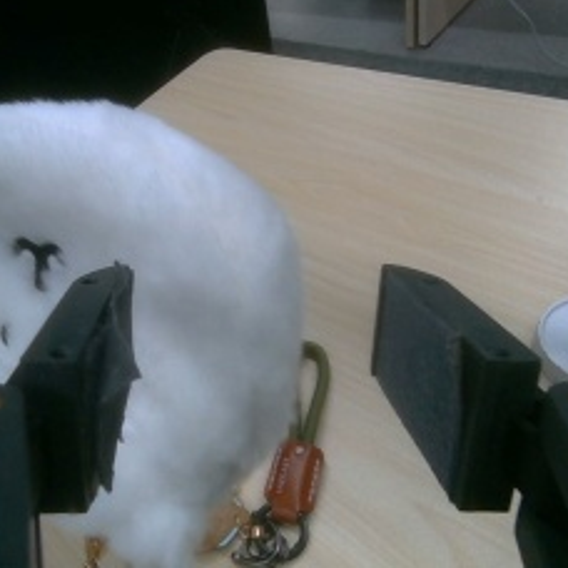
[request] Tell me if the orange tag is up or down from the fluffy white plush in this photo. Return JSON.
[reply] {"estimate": "down"}
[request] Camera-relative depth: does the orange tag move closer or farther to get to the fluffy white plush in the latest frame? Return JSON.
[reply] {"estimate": "closer"}
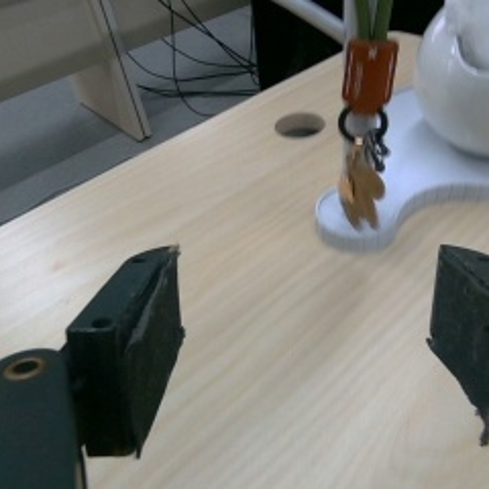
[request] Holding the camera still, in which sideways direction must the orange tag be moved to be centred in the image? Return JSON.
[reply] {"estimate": "left"}
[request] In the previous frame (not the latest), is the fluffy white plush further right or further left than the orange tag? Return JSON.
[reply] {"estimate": "left"}
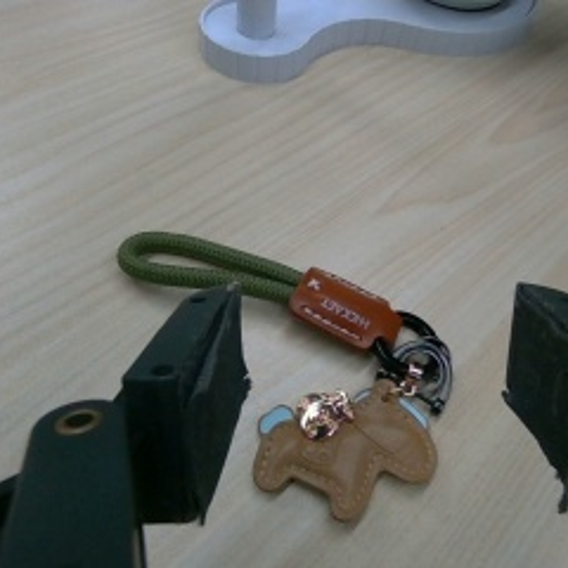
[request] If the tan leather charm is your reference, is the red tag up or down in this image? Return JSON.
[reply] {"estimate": "up"}
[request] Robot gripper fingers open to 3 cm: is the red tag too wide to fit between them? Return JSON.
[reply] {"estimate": false}
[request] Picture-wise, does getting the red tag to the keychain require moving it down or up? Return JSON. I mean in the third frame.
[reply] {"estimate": "down"}
